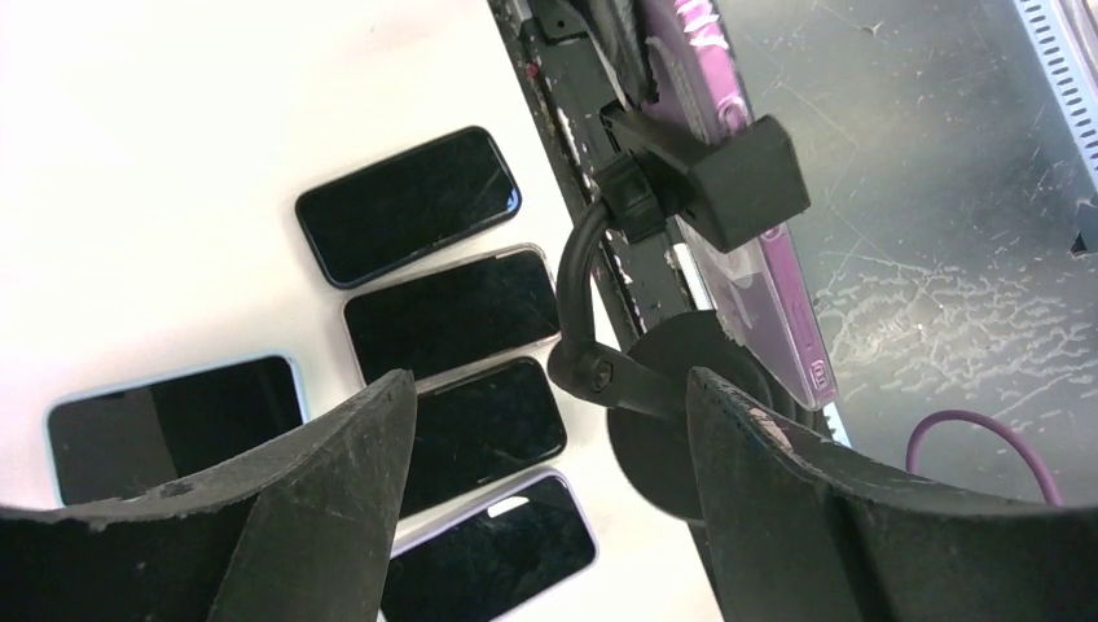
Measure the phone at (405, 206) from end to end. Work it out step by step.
Real size ≈ 15.0 cm
Opposite edges: (310, 248), (504, 163)
Size in the image = √((504 − 310)² + (248 − 163)²) = 212 px
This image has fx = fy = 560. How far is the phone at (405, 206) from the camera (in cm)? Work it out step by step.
Depth = focal length × real size / size in the image = 560 × 15.0 / 212 = 39.6 cm
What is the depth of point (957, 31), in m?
0.51
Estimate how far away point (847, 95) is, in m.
0.48
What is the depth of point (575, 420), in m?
0.41
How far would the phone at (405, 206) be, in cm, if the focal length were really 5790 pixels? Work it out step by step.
Depth = focal length × real size / size in the image = 5790 × 15.0 / 212 = 409.7 cm
